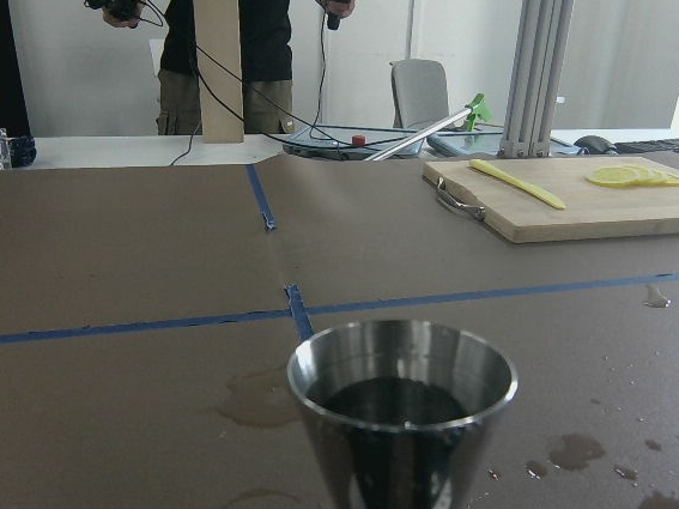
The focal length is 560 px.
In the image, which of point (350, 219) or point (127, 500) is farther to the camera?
point (350, 219)

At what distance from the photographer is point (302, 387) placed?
7.01 inches

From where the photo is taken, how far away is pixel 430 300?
1.322 ft

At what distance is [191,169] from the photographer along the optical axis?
708mm

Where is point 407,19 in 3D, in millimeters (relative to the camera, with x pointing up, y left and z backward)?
(1084, -315, -2565)

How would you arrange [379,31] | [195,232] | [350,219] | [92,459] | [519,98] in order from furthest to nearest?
[379,31] > [519,98] > [350,219] > [195,232] > [92,459]

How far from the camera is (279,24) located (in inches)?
63.51

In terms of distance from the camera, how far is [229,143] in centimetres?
130.2

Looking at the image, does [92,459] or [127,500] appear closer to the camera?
[127,500]

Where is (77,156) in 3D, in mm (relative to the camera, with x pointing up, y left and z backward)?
(202, 540, -1159)

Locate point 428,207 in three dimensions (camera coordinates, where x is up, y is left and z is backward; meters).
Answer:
(0.050, -0.095, -0.597)

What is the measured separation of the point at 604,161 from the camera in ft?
2.43

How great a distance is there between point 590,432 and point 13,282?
0.40 meters

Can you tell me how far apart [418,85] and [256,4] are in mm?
805

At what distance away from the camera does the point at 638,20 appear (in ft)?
7.90

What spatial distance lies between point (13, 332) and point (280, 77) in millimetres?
1417

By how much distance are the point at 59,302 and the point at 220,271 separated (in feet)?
0.38

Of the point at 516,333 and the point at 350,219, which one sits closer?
the point at 516,333

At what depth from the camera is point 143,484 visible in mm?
243

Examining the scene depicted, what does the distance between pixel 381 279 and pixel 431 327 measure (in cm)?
23.5

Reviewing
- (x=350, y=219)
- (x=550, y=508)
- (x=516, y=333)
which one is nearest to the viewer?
(x=550, y=508)

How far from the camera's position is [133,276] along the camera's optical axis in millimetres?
429

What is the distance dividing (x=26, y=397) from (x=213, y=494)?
0.418 feet
